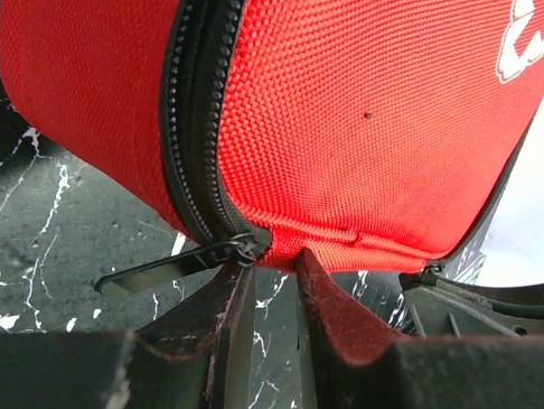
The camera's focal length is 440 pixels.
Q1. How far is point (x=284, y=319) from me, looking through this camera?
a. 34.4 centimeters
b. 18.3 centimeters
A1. a. 34.4 centimeters

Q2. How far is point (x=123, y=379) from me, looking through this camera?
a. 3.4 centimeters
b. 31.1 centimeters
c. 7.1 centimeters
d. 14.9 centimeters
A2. a. 3.4 centimeters

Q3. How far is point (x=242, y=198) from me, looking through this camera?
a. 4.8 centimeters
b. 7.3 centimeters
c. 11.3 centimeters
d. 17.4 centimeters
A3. c. 11.3 centimeters

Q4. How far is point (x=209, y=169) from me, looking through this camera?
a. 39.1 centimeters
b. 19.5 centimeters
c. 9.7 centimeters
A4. c. 9.7 centimeters

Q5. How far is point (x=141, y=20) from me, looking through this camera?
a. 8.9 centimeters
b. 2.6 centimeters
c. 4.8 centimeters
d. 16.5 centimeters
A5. a. 8.9 centimeters

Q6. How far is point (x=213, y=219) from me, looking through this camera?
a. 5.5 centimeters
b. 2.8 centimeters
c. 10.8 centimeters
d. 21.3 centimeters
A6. c. 10.8 centimeters

